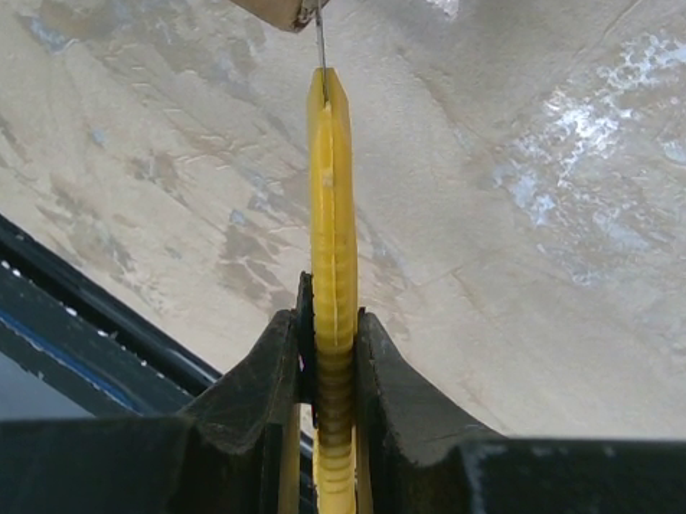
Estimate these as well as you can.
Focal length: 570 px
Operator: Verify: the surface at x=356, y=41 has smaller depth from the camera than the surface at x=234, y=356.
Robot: Yes.
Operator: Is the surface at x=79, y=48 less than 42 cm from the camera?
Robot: Yes.
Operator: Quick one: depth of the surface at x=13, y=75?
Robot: 25.3 cm.
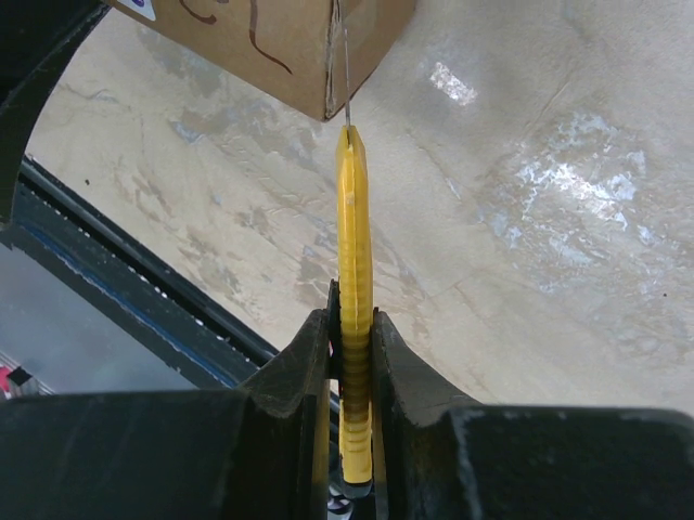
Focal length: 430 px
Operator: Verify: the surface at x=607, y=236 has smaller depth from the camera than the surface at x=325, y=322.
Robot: No.
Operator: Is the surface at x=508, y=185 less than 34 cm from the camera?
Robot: Yes.
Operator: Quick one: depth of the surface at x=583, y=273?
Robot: 21.5 cm.
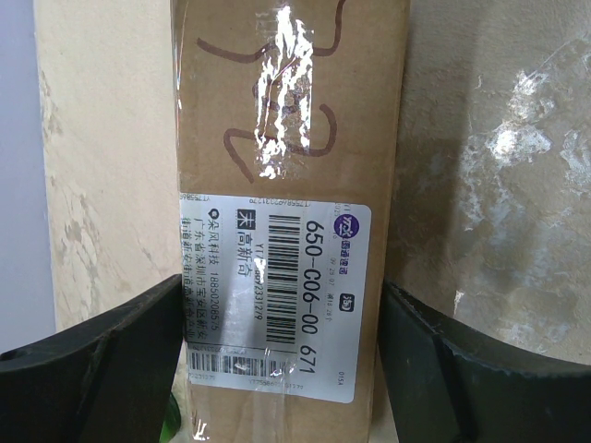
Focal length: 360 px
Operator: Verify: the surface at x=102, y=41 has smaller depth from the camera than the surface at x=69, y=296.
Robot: Yes.
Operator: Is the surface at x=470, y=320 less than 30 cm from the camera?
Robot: Yes.
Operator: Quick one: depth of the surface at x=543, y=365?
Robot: 6.3 cm.
